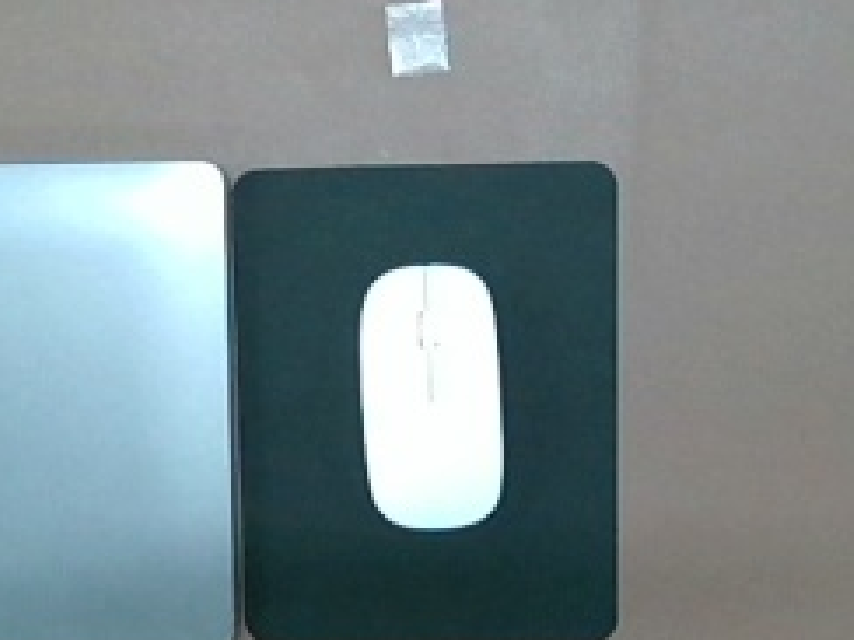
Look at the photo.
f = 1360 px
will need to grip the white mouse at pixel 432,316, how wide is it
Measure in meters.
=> Roughly 0.058 metres
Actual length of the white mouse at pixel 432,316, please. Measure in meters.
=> Roughly 0.113 metres
